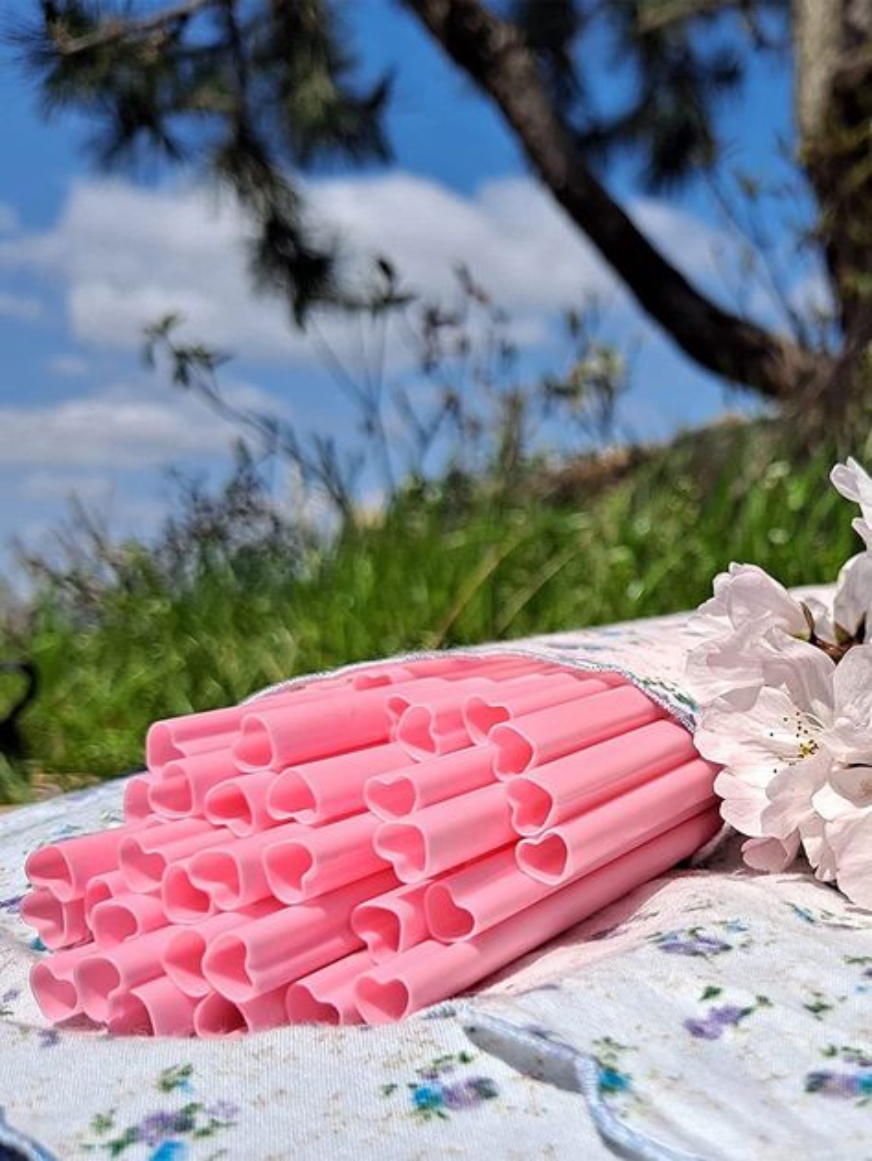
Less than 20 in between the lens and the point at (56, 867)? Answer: yes
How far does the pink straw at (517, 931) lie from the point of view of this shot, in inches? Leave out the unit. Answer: 14.4
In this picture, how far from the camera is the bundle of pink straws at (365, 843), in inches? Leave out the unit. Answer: 14.3
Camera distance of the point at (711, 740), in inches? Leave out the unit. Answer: 15.1
